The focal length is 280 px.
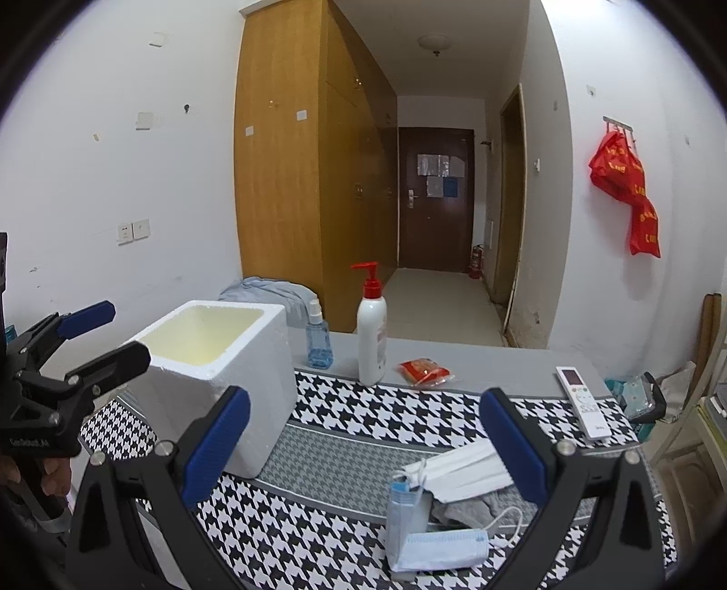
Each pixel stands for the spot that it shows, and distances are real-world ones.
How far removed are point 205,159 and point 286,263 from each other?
79.7 cm

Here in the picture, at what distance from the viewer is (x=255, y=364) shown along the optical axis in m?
0.283

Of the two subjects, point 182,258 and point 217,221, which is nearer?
point 182,258

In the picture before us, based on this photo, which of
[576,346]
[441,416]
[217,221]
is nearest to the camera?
[441,416]

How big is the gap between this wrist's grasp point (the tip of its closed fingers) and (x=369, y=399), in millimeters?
311

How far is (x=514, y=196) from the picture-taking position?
222.6cm

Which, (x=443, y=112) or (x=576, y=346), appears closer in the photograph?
(x=576, y=346)

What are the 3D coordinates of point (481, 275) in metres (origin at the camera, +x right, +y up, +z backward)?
(1.558, 0.447, -3.451)

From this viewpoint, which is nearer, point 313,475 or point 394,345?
point 313,475

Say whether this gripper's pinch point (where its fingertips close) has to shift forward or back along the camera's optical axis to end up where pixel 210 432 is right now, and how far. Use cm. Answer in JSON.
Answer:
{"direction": "back", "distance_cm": 5.4}

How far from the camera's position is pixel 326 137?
4.390 ft

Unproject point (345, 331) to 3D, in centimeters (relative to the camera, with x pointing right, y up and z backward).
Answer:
(-13.7, -16.5, -203.1)

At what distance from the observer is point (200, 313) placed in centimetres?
37.3

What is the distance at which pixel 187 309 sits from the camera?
1.180 feet

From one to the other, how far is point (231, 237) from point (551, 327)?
1.890 metres

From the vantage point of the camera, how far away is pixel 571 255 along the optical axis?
40.14 inches

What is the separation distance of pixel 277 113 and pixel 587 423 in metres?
1.785

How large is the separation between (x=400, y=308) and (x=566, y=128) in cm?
209.8

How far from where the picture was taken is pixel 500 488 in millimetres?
248

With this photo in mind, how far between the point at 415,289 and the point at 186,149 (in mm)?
2655

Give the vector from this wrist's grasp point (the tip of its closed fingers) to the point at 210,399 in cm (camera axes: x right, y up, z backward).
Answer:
(-14.1, -4.6, -8.7)

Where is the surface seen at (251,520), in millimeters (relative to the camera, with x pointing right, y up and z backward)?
(-121, -229, -219)

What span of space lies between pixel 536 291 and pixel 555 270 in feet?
0.965

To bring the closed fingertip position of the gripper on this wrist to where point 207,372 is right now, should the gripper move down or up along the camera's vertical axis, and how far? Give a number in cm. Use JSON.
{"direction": "down", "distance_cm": 2.1}

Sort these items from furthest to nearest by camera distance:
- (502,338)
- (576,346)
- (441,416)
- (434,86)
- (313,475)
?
(434,86), (502,338), (576,346), (441,416), (313,475)

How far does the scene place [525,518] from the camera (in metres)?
0.201

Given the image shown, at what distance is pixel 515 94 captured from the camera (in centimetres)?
141.5
